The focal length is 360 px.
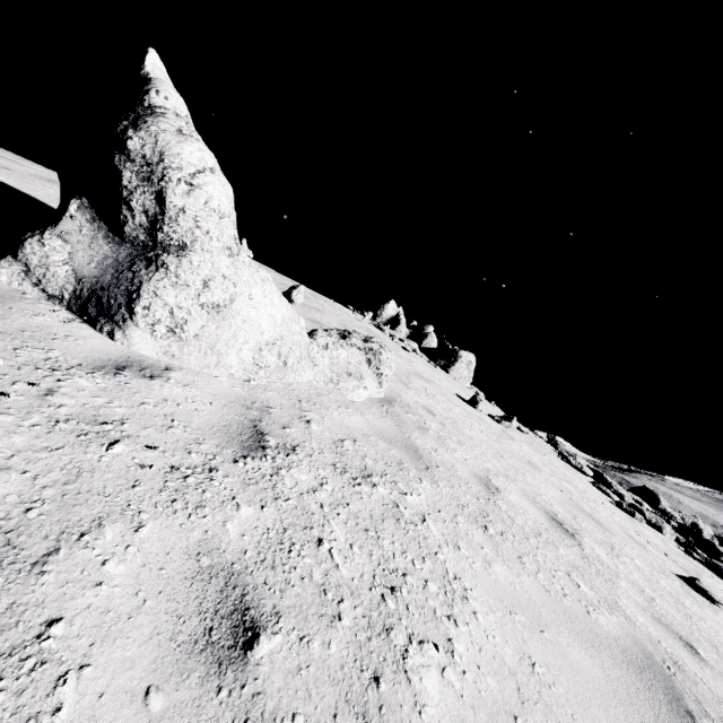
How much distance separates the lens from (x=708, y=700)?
250 cm

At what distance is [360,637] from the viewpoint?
155 centimetres

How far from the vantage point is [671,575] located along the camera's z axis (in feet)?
17.8

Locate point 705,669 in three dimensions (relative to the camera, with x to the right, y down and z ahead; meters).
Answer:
(2.80, 2.50, 2.94)

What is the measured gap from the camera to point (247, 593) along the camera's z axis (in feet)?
4.86

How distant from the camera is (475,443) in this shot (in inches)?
258

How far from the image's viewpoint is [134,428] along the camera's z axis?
6.91 ft

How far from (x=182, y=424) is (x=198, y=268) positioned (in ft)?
4.91

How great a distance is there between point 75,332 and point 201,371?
0.97 m

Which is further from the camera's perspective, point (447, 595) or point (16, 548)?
point (447, 595)

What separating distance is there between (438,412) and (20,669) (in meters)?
6.87

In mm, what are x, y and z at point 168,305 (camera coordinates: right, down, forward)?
(-1640, -476, 3078)

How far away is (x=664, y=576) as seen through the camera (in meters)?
5.08

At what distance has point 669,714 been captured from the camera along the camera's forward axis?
212 cm

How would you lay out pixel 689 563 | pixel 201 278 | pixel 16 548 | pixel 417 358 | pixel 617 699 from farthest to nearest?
pixel 417 358
pixel 689 563
pixel 201 278
pixel 617 699
pixel 16 548

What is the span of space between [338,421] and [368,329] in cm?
1269

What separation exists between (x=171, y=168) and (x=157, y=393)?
189cm

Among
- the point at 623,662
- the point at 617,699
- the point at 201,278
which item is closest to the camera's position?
the point at 617,699

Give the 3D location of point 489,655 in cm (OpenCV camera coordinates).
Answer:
(64, 148, 181)

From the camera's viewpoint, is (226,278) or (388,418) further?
(388,418)

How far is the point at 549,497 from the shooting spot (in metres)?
5.76

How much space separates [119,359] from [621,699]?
389 centimetres
